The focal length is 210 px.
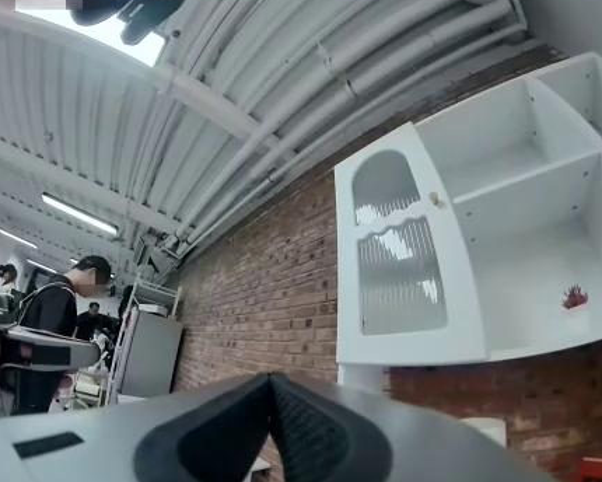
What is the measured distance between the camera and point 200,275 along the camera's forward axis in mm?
2333

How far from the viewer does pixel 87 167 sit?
1.808m

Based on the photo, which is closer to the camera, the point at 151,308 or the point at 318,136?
the point at 318,136

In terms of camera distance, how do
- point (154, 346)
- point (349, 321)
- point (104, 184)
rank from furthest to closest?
point (104, 184) > point (154, 346) > point (349, 321)

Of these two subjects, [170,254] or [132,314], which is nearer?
[132,314]

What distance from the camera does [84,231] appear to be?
3.033 meters

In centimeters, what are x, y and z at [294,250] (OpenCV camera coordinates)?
(-3.7, 5.4, 127.2)

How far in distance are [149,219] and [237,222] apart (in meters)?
1.485

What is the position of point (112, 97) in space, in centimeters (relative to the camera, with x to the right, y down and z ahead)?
(-156.4, -133.2, 126.1)

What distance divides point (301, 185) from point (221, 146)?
895 millimetres

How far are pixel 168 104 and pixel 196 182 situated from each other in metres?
0.914

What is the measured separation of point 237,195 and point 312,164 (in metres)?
0.695

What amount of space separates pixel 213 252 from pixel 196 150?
1.134 metres

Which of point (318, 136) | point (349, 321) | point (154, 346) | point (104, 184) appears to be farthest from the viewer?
point (104, 184)

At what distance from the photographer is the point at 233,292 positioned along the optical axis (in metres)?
1.586

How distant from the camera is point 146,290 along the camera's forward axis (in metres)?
2.214

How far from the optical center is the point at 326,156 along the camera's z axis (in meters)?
1.491

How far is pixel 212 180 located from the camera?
214.5cm

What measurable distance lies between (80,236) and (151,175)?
328.8 centimetres

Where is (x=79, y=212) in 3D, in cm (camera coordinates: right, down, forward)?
(-289.4, -49.3, 193.2)

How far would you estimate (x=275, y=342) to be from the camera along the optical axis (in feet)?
3.393

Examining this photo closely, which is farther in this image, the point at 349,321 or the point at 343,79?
the point at 343,79

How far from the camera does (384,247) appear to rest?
0.495m
